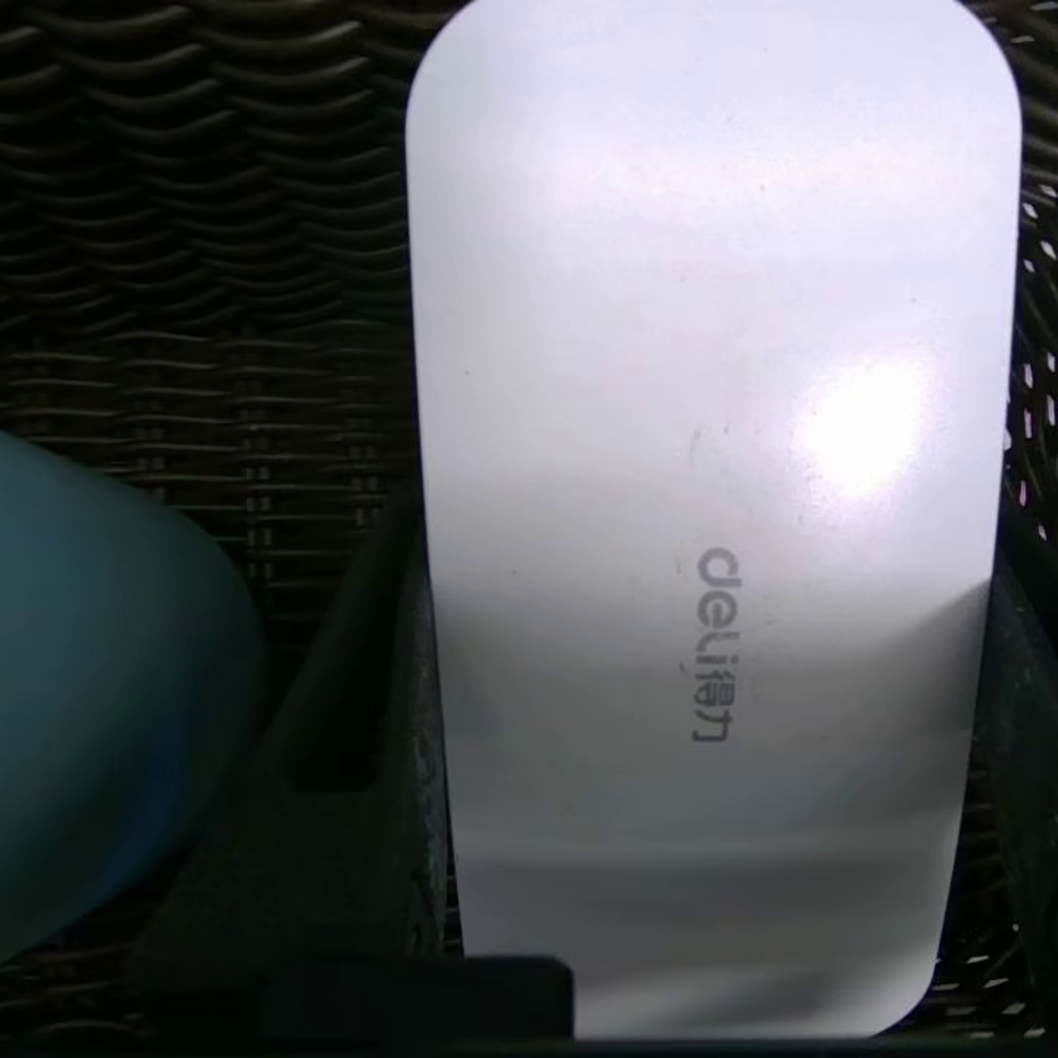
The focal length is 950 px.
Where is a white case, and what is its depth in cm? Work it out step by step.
Location: (717, 171)
Edge pixels: (428, 518), (995, 518)
Apparent size = 995 - 428 = 567 px
True size ≈ 6.4 cm
Depth = focal length × true size / apparent size = 950 × 6.4 / 567 = 10.7 cm
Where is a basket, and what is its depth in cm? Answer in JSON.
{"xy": [44, 200], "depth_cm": 15.0}
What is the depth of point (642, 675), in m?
0.11
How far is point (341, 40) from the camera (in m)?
0.12
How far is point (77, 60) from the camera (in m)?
0.12
